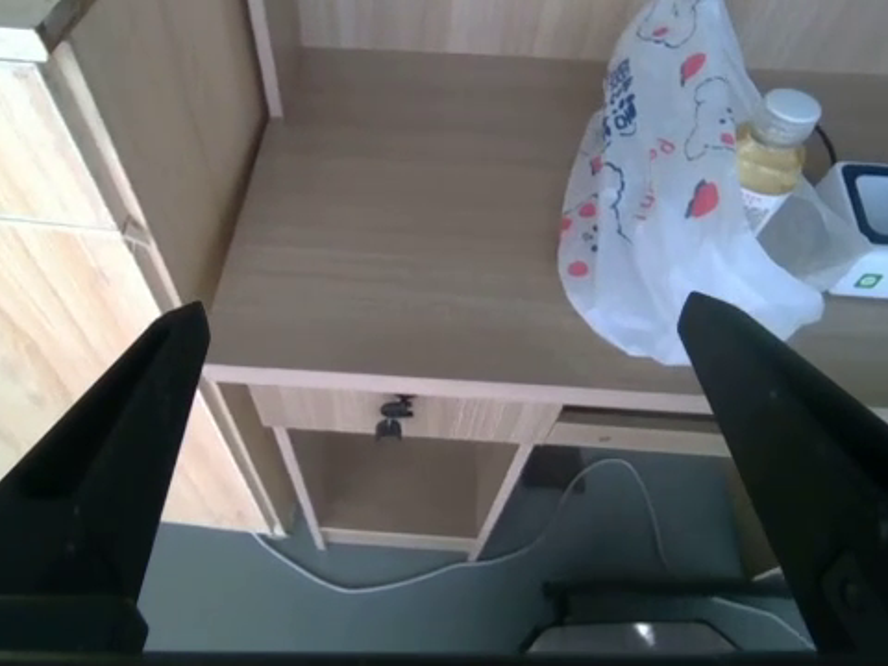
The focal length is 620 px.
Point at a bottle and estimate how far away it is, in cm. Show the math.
Location: (774, 135)
Endpoints: (737, 149), (802, 171)
Apparent span = sqrt((802 - 737)^2 + (171 - 149)^2) = 69 px
Real span ≈ 5.0 cm
Distance = focal length * real span / apparent span = 620 * 5.0 / 69 = 44.9 cm
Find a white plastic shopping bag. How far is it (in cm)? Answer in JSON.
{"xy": [657, 239], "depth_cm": 47.0}
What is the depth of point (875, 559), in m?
0.077
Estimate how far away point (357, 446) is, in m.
1.108
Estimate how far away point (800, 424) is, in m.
0.091
